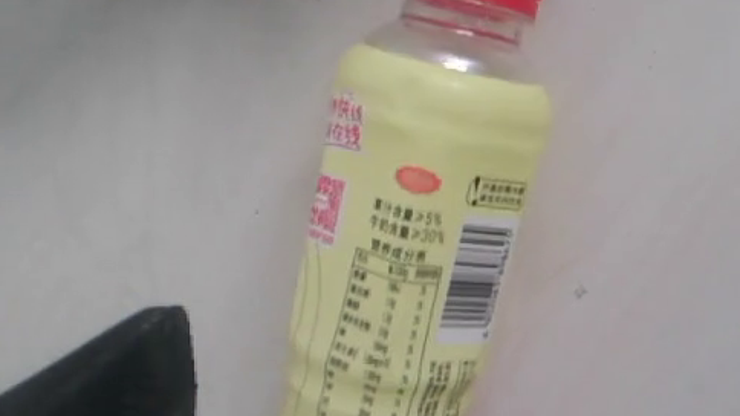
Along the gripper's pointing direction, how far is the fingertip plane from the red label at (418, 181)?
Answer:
roughly 75 mm
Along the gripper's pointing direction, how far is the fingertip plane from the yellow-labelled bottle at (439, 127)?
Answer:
roughly 78 mm
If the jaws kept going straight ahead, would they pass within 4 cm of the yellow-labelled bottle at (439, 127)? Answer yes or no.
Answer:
yes
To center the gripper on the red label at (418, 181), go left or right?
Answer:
left
